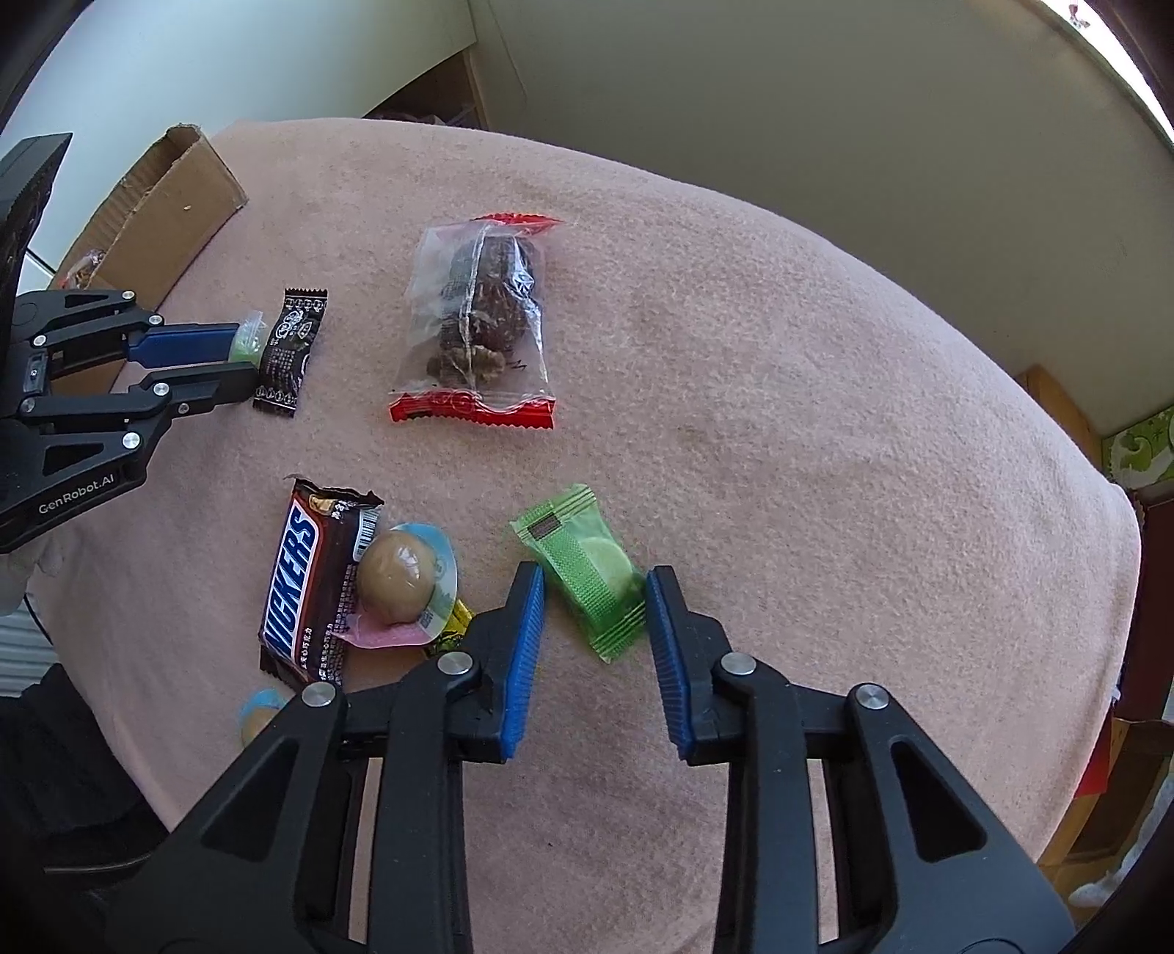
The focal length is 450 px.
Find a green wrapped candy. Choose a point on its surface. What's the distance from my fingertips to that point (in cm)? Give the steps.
Where the fingertips would meet: at (592, 589), depth ≈ 12.9 cm
Green wrapped candy: at (587, 561), depth ≈ 11.9 cm
Forward = object depth - fingertip depth = 11.9 - 12.9 = -1.0 cm
Right of the fingertips ≈ -0.2 cm
Down from the fingertips ≈ -1.0 cm
Total distance = sqrt(forward^2 + right^2 + down^2) = sqrt((-1.0)^2 + (-0.2)^2 + (-1.0)^2) = 1.4 cm
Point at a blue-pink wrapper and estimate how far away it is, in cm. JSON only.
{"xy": [400, 577], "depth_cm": 11.5}
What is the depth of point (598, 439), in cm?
13.6
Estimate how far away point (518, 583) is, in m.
0.108
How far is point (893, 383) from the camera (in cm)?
13.3
